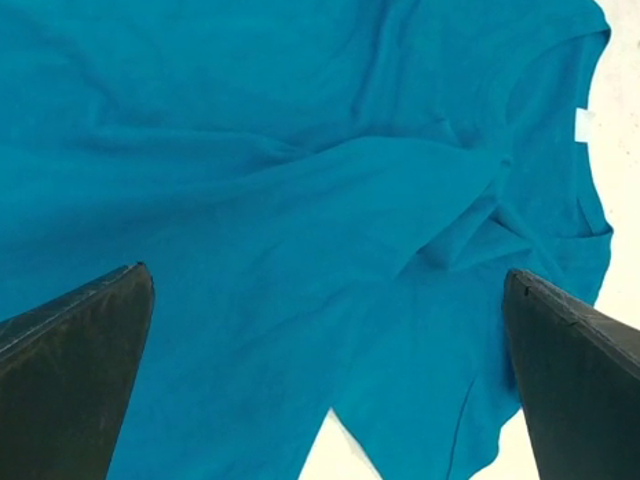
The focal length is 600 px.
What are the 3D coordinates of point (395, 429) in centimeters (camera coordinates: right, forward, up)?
(4.7, 36.8, -11.6)

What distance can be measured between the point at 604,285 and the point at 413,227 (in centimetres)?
20.1

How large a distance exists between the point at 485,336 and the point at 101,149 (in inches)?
10.29

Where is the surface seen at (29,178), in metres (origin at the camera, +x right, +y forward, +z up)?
(-0.135, 0.282, 0.029)

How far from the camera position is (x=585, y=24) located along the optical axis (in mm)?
426

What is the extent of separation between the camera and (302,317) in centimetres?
34.0

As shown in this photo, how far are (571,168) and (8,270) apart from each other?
1.170 feet

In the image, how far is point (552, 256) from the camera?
1.348 feet

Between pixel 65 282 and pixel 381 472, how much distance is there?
0.21 metres

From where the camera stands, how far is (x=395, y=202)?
336 millimetres

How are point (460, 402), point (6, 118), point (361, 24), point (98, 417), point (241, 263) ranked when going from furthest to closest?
point (460, 402) → point (361, 24) → point (241, 263) → point (6, 118) → point (98, 417)

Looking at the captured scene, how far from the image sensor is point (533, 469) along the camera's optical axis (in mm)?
417

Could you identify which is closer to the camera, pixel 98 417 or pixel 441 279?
pixel 98 417

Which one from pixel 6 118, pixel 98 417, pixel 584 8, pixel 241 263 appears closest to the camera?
pixel 98 417

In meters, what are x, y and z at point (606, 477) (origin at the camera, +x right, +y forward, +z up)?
(0.044, 0.091, -0.036)

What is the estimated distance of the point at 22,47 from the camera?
0.28m

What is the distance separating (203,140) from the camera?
0.32m

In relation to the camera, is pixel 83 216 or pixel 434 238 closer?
pixel 83 216

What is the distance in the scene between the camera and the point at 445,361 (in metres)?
0.38

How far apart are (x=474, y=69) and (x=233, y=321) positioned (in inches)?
8.91

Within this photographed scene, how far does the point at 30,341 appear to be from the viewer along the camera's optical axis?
97 mm

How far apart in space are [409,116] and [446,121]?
0.03 metres

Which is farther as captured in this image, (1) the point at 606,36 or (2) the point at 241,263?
(1) the point at 606,36
